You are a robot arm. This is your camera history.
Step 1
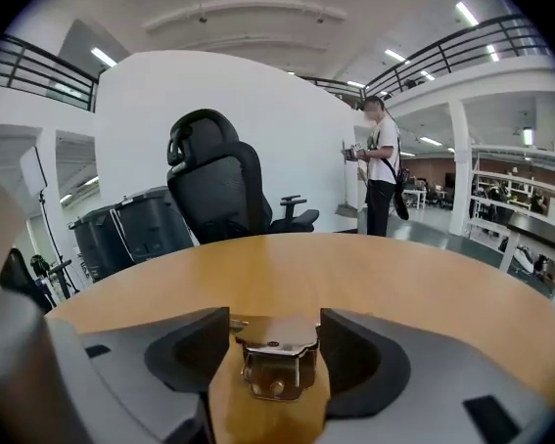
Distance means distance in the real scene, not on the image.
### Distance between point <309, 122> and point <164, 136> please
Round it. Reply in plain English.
Approximately 7 feet.

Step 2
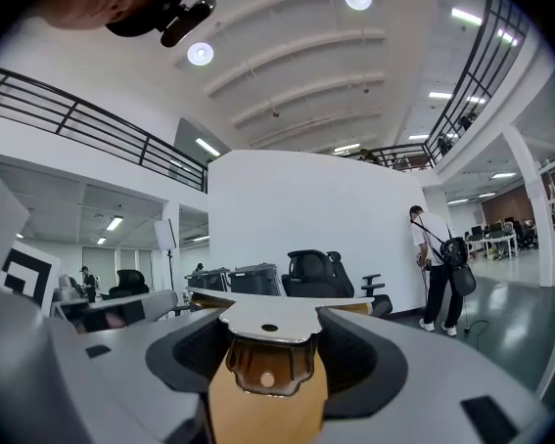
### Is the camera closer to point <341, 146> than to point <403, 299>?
nope

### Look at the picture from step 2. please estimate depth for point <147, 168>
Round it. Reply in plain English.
Estimated at 7 feet.

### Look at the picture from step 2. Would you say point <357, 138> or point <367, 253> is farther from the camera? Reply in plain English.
Point <357, 138>, it's more distant.

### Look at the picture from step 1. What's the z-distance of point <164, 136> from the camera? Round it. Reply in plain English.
It's roughly 5 feet from the lens.

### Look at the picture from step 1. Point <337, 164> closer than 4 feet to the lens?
nope

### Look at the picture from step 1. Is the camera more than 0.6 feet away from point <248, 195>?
yep

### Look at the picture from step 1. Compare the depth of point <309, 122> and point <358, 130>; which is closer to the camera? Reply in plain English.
Point <309, 122>.

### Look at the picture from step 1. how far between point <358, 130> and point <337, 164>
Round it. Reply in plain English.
Roughly 10 feet.

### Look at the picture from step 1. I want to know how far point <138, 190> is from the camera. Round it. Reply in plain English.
It's about 5 feet away.

